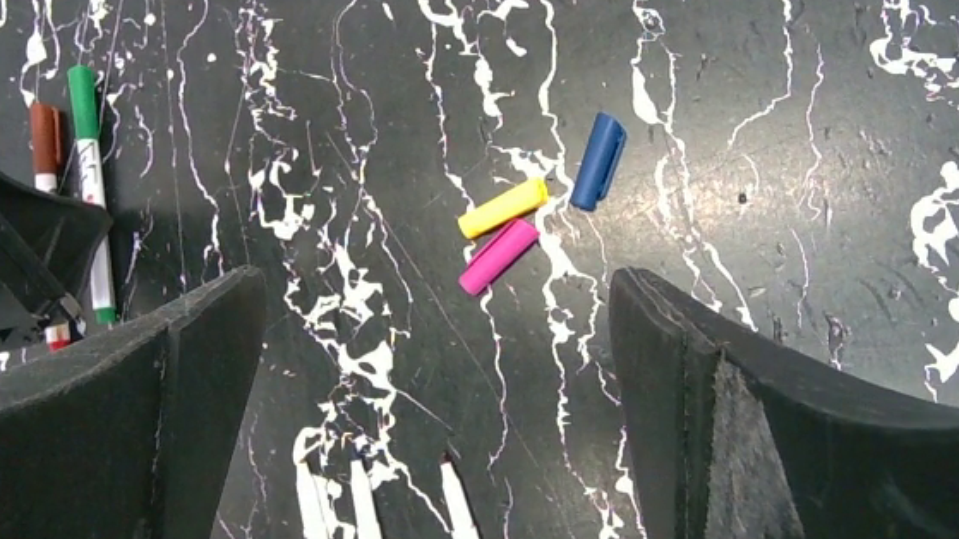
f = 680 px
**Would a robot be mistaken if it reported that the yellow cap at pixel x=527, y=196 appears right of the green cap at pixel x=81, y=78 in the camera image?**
no

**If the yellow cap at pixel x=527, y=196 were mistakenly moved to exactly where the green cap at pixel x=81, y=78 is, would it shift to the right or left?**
left

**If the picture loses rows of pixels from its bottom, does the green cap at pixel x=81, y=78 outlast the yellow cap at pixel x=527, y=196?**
yes

